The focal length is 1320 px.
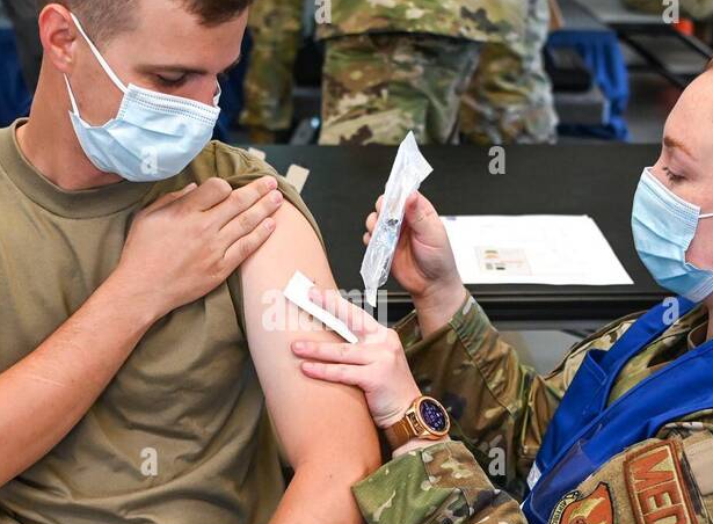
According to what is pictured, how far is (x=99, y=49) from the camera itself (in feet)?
4.84

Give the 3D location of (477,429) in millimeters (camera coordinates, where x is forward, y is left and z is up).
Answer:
(1707, -157, -218)

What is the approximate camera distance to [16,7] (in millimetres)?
3522

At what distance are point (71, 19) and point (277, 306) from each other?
1.29 feet

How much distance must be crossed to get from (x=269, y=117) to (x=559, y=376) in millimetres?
3295

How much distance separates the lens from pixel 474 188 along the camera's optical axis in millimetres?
2519

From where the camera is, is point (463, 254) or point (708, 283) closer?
point (708, 283)

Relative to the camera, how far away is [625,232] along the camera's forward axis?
2.30m

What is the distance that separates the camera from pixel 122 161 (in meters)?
1.49

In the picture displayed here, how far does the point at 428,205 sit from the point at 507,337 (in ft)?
6.00

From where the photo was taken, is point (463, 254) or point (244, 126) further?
point (244, 126)

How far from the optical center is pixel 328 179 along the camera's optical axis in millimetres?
2547

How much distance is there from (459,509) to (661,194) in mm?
403

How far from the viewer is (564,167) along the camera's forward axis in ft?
8.70

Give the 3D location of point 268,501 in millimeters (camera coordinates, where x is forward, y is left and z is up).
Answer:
(1603, 108, -295)

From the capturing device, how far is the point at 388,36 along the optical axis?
9.99ft

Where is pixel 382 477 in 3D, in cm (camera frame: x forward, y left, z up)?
(140, -3, -23)

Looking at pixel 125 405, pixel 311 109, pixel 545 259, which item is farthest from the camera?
pixel 311 109

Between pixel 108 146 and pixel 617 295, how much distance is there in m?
0.91

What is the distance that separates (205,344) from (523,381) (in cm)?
44

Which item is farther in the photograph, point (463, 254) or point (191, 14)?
point (463, 254)

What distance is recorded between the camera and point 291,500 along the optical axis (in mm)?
1439

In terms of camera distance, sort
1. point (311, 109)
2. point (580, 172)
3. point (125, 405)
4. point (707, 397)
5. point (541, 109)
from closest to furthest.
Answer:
point (707, 397)
point (125, 405)
point (580, 172)
point (541, 109)
point (311, 109)
